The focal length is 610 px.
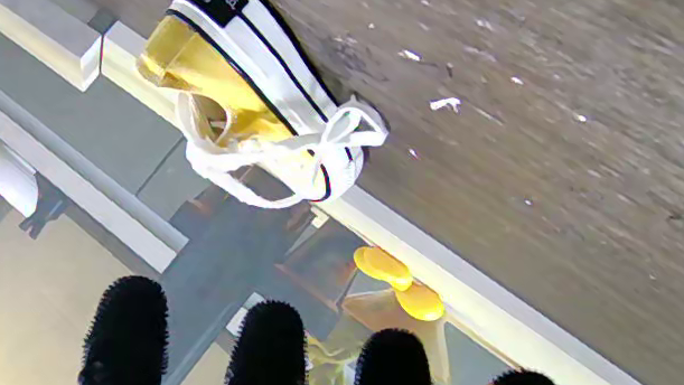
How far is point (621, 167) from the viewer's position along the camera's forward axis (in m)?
0.241

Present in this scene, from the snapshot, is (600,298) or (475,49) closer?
(475,49)

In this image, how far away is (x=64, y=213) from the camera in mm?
622

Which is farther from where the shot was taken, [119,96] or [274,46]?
[119,96]

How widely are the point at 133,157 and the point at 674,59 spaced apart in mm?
550

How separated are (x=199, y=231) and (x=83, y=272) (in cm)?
13.5

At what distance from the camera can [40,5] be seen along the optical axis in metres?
0.681

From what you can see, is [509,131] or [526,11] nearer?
[526,11]

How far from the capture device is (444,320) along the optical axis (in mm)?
577

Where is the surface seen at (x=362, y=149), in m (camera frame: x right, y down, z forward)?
(0.012, -0.030, 0.457)

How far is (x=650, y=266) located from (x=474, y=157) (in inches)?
3.76

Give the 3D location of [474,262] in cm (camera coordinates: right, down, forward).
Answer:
(11.0, 6.2, 55.4)

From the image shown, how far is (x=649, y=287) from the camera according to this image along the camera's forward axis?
34.0 cm

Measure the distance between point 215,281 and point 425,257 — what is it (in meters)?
0.200

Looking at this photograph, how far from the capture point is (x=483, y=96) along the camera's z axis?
264 mm

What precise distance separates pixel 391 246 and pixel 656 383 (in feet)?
0.751

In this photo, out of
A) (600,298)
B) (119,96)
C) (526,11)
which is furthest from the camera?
(119,96)

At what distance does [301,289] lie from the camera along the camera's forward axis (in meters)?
0.577

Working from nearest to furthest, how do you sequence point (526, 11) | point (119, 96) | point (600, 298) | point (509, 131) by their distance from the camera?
point (526, 11)
point (509, 131)
point (600, 298)
point (119, 96)

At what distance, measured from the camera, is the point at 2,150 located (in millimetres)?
647

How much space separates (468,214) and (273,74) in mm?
183

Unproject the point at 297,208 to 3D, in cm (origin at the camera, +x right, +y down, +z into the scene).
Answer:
(-4.6, 1.7, 59.5)

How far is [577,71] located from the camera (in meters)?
0.203
